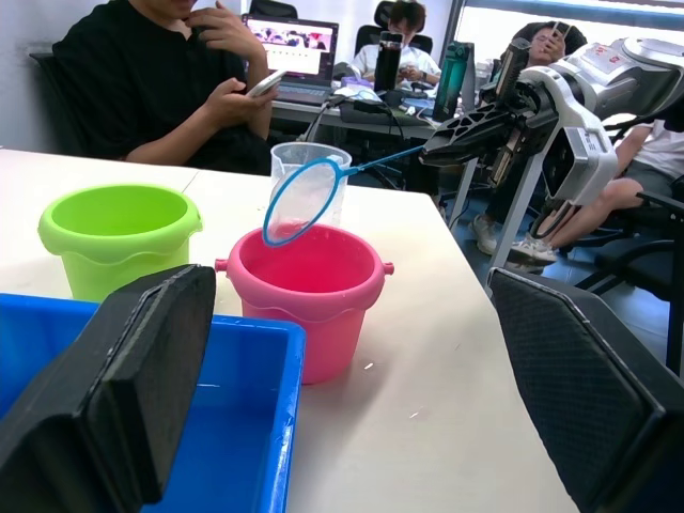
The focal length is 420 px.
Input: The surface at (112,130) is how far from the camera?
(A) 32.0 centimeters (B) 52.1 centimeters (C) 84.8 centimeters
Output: (C) 84.8 centimeters
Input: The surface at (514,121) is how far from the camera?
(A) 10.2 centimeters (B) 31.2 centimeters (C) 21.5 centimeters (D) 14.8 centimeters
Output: (B) 31.2 centimeters
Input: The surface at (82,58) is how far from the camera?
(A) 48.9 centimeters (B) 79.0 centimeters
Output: (B) 79.0 centimeters
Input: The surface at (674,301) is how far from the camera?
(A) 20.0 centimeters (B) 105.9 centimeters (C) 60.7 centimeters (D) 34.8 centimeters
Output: (B) 105.9 centimeters
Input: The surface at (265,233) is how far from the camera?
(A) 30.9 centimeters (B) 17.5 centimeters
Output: (A) 30.9 centimeters
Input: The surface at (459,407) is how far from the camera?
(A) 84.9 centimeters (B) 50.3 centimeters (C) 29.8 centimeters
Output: (C) 29.8 centimeters
